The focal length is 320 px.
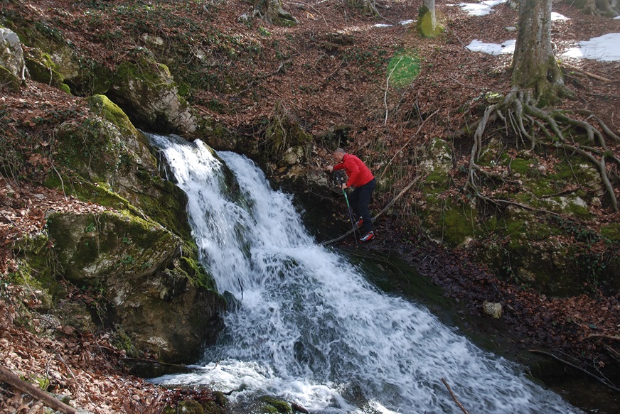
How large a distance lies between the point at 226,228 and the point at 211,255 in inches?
36.3

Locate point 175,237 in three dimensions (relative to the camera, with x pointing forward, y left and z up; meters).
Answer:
(5.40, 2.23, -0.51)

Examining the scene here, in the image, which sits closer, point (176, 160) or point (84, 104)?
point (84, 104)

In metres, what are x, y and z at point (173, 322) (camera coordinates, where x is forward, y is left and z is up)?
(5.20, 2.19, -1.86)

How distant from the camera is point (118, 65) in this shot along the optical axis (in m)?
8.66

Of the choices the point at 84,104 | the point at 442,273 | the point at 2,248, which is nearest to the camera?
the point at 2,248

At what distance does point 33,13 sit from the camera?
801cm

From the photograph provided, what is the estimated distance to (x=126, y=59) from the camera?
8.90 m

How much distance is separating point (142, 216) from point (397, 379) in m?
4.95

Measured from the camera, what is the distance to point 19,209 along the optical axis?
4.35 m

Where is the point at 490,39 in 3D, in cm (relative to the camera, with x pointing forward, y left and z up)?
(1415, -789, 732)

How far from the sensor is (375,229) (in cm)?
901

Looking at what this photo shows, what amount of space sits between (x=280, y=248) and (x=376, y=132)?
5.00m

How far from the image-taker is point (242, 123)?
33.7 ft

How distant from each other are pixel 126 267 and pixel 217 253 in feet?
7.39

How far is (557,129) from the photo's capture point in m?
7.83

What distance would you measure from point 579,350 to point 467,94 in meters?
7.27

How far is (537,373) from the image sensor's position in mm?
5402

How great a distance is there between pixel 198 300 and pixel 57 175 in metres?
2.95

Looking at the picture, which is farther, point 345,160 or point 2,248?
point 345,160

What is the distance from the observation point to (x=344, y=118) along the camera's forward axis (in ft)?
37.7

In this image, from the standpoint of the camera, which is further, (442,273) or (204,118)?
(204,118)

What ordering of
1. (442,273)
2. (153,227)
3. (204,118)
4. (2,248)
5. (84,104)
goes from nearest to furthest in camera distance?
(2,248), (153,227), (84,104), (442,273), (204,118)
